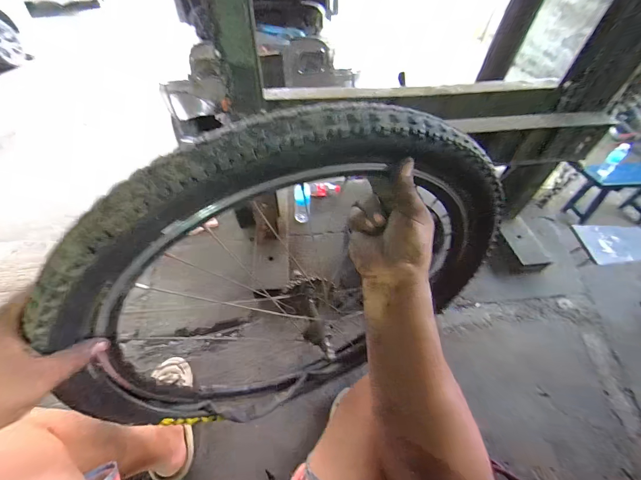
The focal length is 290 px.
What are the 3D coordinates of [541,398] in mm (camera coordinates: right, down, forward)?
(630, 454, 816)

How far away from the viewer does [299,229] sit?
4.204 ft

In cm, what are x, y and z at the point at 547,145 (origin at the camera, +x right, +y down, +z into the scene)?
(65.9, -27.4, 82.9)

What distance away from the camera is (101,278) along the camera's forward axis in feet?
0.830

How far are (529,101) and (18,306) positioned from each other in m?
1.335

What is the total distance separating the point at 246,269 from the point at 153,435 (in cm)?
53.2

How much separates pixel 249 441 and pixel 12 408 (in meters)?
0.638

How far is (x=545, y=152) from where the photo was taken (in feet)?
2.798

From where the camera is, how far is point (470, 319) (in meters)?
1.003

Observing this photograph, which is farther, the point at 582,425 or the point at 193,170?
the point at 582,425

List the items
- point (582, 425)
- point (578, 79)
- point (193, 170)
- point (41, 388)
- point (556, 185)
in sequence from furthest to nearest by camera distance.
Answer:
point (556, 185), point (578, 79), point (582, 425), point (41, 388), point (193, 170)

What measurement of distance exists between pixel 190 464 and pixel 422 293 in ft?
2.593

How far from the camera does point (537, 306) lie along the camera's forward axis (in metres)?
1.009

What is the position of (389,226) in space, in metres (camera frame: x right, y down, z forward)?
(0.072, -0.014, 0.297)

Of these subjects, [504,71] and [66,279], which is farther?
[504,71]

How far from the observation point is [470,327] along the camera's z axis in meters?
0.995

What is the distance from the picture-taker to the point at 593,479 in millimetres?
759

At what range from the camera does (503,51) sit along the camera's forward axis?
1305 millimetres

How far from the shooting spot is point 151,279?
41.33 inches

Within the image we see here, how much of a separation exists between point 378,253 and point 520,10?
61.73 inches

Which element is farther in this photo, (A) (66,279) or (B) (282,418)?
(B) (282,418)

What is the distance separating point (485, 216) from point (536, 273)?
32.07 inches

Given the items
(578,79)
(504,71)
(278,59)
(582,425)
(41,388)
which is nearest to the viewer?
(41,388)
